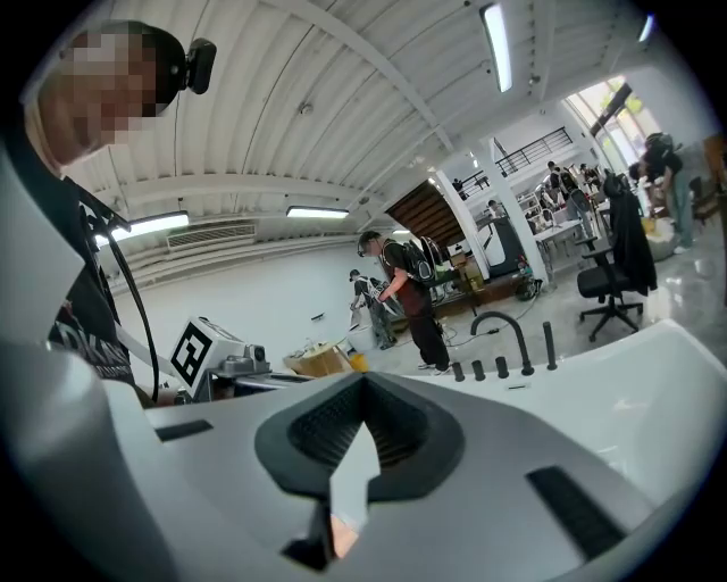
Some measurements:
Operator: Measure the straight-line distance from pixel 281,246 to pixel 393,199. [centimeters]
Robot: About 234.7 cm, straight-line.
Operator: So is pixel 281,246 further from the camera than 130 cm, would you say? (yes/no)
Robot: Yes
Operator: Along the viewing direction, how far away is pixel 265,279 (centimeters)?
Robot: Maybe 287.9 cm.
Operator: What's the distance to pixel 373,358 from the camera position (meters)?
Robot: The camera is 2.751 m from pixel 373,358.
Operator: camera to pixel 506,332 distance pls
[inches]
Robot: 63.1 in or so.
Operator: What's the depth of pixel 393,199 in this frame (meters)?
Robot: I'd say 3.174 m.
